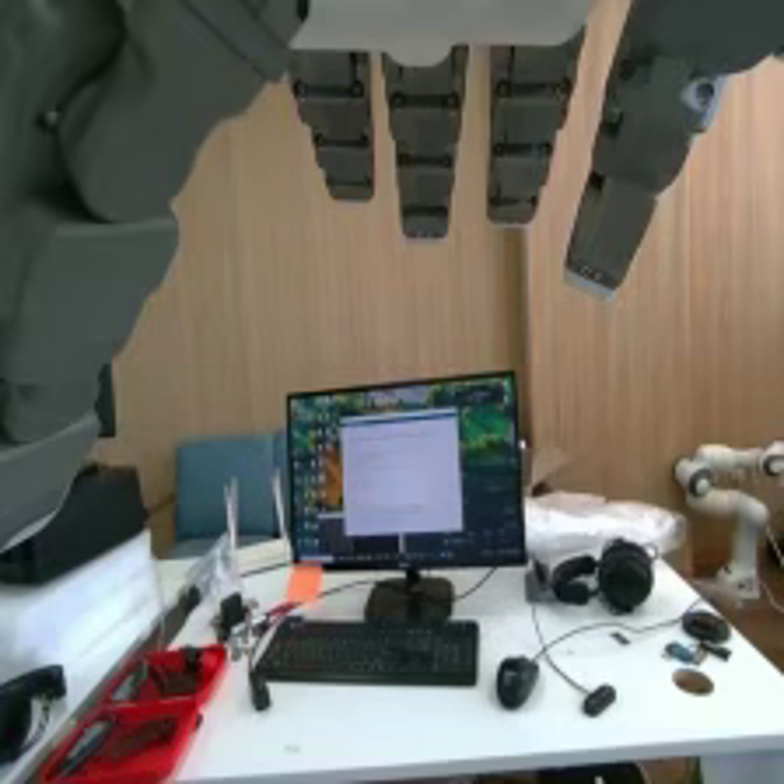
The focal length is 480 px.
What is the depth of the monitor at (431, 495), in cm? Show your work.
Physical size ≈ 52.8 cm
Edge pixels: (293, 503), (520, 491)
Size in pixels = √((520 - 293)² + (503 - 491)²) = 227 px
Distance = focal length · physical size / size in pixels = 480 · 52.8 / 227 = 111.6 cm
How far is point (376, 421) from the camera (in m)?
1.12
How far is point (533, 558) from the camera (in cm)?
113.8
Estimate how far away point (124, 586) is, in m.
1.22
